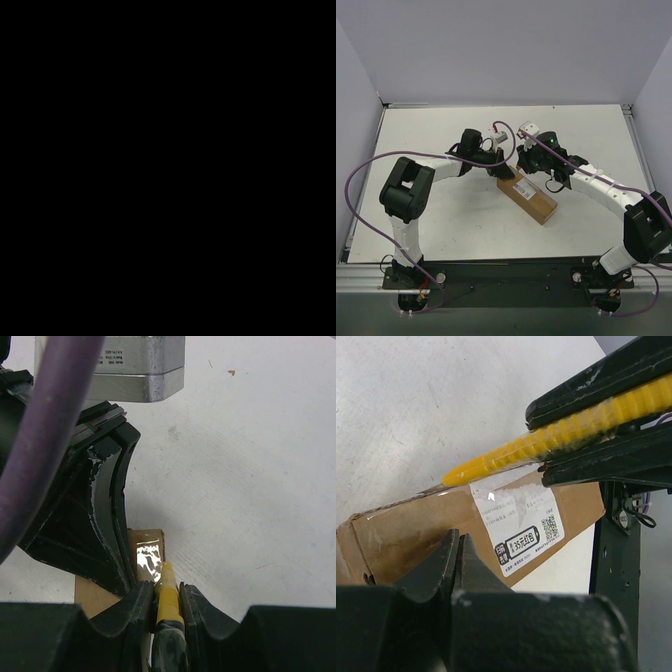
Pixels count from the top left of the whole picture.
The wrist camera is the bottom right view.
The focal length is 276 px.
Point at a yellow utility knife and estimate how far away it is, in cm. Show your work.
Position in the image: (547, 441)
Opposite edges: (564, 418), (576, 447)
Span in pixels = √((576 − 564)² + (447 − 418)²) = 31 px
Real span ≈ 1.1 cm
Distance from the camera = focal length × real span ÷ span in pixels = 276 × 1.1 ÷ 31 = 9.8 cm
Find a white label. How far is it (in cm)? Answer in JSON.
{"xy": [519, 521], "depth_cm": 18.7}
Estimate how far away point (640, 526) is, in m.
0.51
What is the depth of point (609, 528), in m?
0.43
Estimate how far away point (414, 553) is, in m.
0.14
